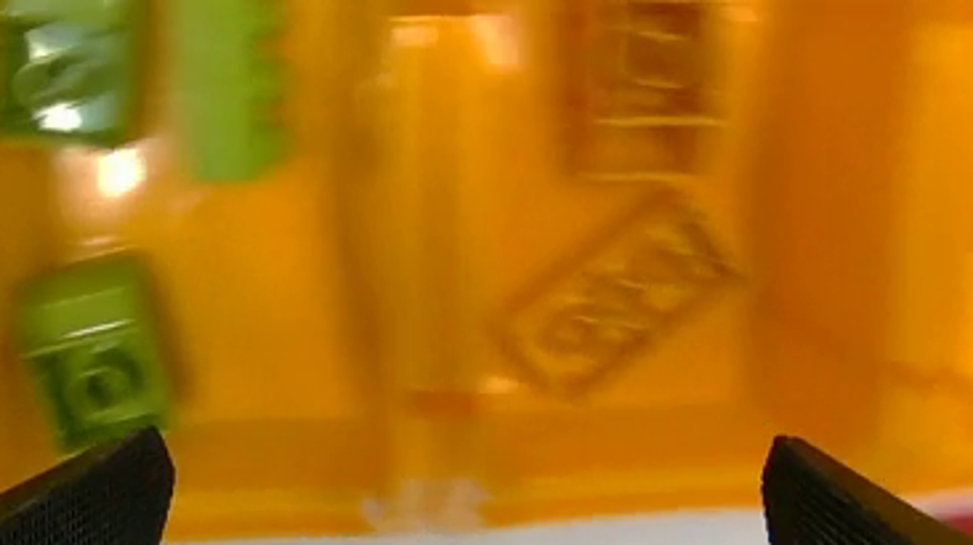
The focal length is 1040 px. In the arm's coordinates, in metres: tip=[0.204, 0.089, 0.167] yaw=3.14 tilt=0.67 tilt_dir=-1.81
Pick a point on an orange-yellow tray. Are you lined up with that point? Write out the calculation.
Orange-yellow tray: pixel (918, 158)
Where the gripper would land, going straight down: (410, 320)
Error right in the image: about 0.117 m
Error up in the image: about 0.035 m
Image right, in the arm's axes = (cos(yaw), sin(yaw)) = (cos(3.14), sin(3.14)) = (-1.000, 0.002)
Image up, in the arm's axes = (-sin(yaw), cos(yaw)) = (-0.002, -1.000)
Move = error right * image right + error up * image up = 0.117 * (-1.000, 0.002) + 0.035 * (-0.002, -1.000) = (-0.117, -0.035) m
Goal = tip + move = (0.204, 0.089) + (-0.117, -0.035) = (0.087, 0.054) m
Distance to move = sqrt((-0.117)^2 + (-0.035)^2) = 0.122 m
Lined up (within 0.02 m)? 0.122 >= 0.02, so no
